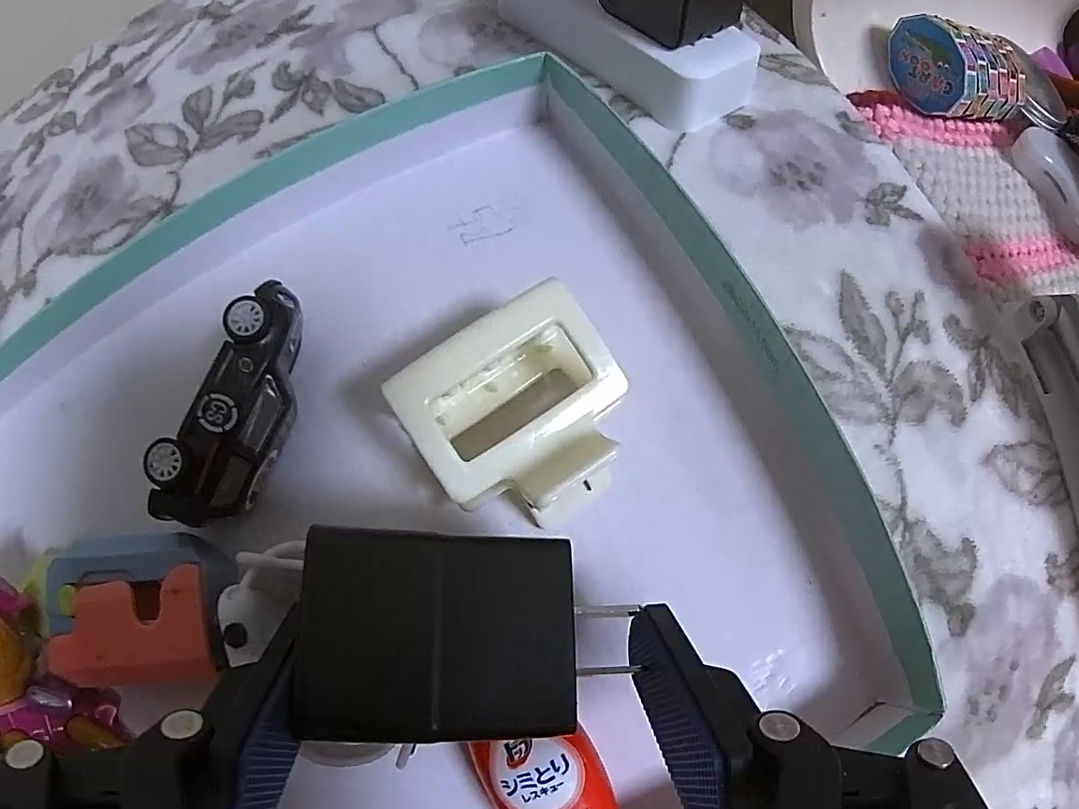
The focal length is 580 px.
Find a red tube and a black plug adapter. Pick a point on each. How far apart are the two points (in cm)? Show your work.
Red tube: pixel (558, 802), depth ≈ 11.4 cm
Black plug adapter: pixel (436, 639), depth ≈ 9.7 cm
Gap in the image plane ≈ 5.4 cm
Depth gap = 11.4 - 9.7 = 1.7 cm
Straight-line distance = √(gap in the image plane² + depth gap²) = √(5.4² + 1.7²) = 5.7 cm
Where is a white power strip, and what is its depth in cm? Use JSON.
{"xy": [628, 40], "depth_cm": 16.2}
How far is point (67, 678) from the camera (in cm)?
13.6
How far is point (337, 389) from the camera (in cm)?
16.8
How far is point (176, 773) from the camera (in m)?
0.061
